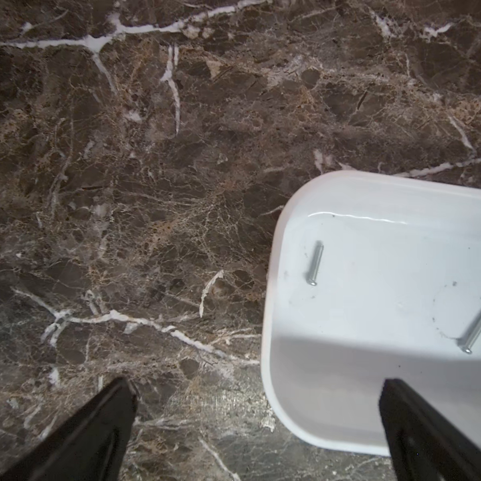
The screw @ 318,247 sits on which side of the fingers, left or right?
Right for the screw @ 318,247.
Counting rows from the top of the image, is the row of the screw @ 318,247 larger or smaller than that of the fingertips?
The row number is smaller for the screw @ 318,247.
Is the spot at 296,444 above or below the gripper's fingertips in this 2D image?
The spot at 296,444 appears below the gripper's fingertips in the 2D image.
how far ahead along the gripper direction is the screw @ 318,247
Approx. 14.3 centimetres.
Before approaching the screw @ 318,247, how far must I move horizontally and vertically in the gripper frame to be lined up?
Move 5.3 centimetres right and 2.3 centimetres down.
